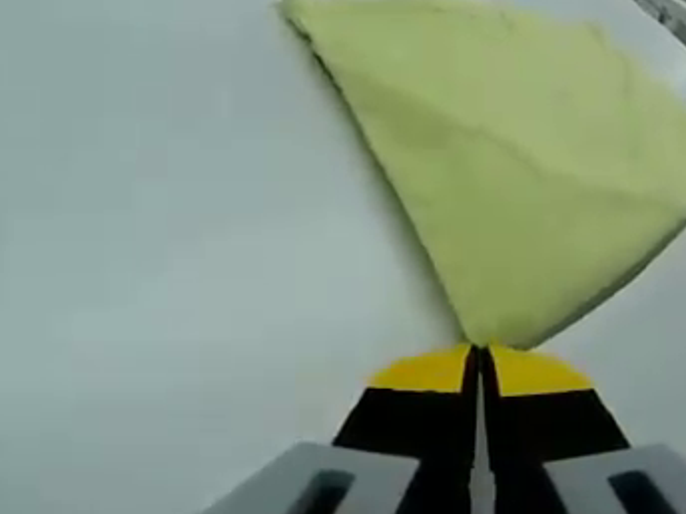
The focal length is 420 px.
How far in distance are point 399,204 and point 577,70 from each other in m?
0.22

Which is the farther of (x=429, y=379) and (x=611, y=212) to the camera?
(x=611, y=212)

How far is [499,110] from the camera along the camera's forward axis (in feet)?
0.63

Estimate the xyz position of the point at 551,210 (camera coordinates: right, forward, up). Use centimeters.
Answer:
(8.8, 16.2, 1.8)

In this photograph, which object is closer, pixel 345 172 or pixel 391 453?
pixel 391 453

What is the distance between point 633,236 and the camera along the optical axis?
0.563 feet

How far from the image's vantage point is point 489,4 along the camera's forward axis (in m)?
0.29

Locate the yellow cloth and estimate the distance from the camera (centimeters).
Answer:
(515, 152), 17.4 centimeters

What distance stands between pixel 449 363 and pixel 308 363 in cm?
3.9

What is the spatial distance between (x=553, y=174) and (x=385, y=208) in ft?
0.28

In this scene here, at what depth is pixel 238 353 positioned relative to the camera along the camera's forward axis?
11.4 cm

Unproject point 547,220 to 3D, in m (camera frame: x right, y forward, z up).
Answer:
(0.084, 0.158, 0.014)

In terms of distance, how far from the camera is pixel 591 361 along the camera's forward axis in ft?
0.43

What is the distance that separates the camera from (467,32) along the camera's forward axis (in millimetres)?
238

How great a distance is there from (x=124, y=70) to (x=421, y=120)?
13.8cm

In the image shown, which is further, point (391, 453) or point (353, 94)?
point (353, 94)

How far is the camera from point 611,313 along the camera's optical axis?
14.7cm

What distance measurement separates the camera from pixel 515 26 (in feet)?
0.88

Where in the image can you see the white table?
(76, 202)
